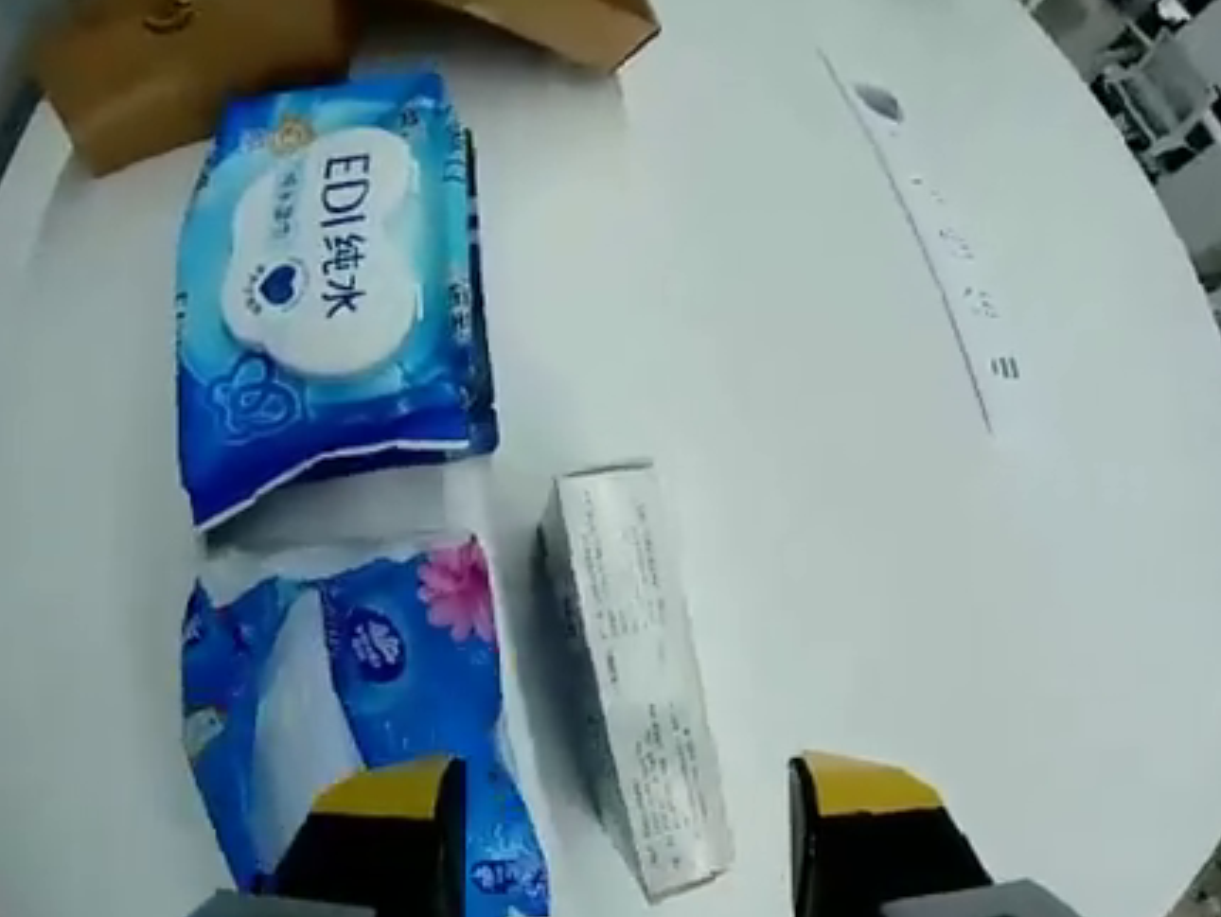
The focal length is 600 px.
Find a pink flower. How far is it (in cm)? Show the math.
Pixel: (458, 589)
Edges: (448, 549), (461, 639)
Size in the image = sqrt((461 - 448)^2 + (639 - 549)^2) = 91 px
Real size: about 2.7 cm
Depth = focal length * real size / size in the image = 600 * 2.7 / 91 = 17.8 cm
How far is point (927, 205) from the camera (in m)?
0.310
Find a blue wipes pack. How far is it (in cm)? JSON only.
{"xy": [330, 339], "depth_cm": 17.4}
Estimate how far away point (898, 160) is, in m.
0.314
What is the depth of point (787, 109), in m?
0.299
